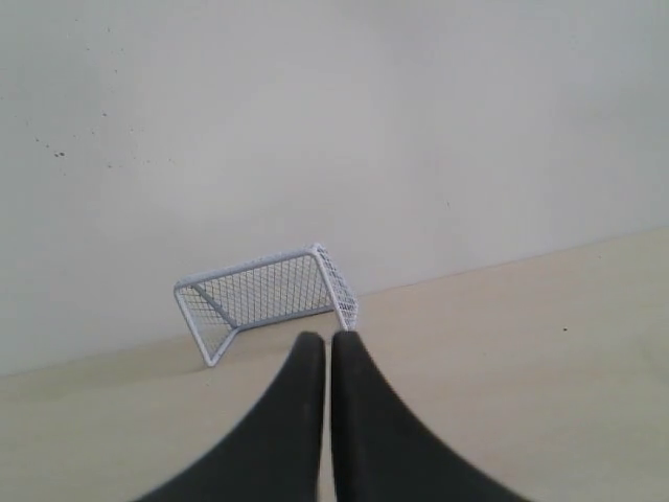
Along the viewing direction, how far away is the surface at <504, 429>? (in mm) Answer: 420mm
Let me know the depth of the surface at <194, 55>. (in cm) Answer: 65.2cm
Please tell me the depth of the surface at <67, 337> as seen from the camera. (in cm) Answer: 87.0cm
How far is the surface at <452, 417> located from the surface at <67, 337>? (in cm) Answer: 68.9cm
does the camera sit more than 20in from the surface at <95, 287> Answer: yes
